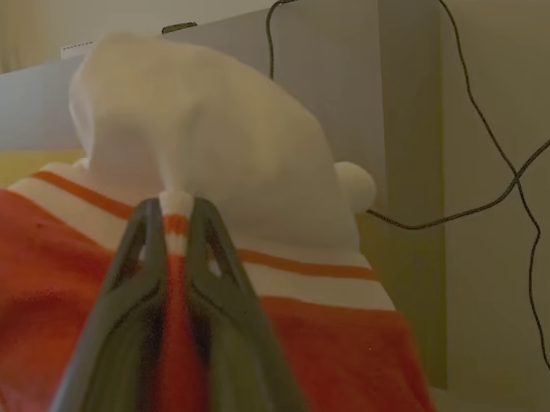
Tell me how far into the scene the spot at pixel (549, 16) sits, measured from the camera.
82.3 centimeters

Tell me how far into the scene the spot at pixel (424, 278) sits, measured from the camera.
87.4 centimeters

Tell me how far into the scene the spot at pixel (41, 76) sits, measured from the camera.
116.5 centimeters

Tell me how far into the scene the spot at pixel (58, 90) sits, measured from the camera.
112.8 centimeters

